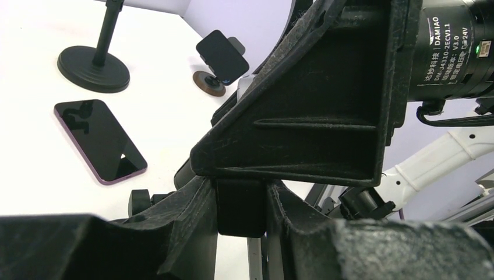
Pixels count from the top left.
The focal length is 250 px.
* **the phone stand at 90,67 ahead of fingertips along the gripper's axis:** 29.0 cm.
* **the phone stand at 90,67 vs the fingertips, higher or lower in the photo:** Higher.
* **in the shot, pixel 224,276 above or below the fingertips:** Below.
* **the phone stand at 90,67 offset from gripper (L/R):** Left by 27.7 cm.
